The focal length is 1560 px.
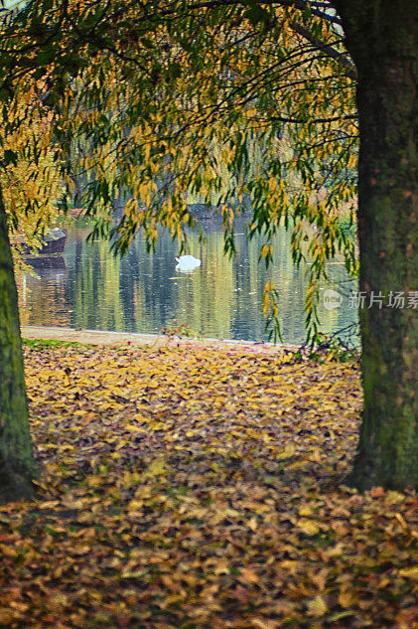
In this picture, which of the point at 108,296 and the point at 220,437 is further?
the point at 108,296

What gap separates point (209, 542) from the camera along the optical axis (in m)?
8.42

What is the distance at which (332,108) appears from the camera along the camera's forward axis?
1562 centimetres

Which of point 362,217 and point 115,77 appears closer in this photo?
point 362,217

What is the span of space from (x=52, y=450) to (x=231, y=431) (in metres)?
1.88

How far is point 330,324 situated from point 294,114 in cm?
1797

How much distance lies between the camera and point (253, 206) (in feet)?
47.8

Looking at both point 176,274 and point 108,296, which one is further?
point 176,274

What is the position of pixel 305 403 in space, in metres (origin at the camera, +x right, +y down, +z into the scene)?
(0.94, 0.87, 15.15)

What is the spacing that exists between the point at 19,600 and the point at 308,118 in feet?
26.2

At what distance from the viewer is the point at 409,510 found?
857cm

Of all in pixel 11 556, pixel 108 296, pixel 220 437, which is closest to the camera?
pixel 11 556

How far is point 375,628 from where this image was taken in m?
6.26

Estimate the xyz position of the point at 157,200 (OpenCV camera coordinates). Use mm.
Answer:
(-465, -1029, 14024)

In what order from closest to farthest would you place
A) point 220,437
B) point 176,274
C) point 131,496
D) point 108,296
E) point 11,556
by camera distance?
point 11,556
point 131,496
point 220,437
point 108,296
point 176,274

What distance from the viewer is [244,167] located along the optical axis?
14057 mm

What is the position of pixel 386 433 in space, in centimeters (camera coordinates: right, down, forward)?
(103, 69, 905)

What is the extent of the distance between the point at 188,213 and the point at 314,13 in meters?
2.10

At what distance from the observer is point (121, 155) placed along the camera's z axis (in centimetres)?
1362

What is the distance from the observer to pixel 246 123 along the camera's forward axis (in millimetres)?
13460

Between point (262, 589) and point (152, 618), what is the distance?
24.2 inches

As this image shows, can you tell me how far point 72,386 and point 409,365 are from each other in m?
8.84

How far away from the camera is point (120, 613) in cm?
689
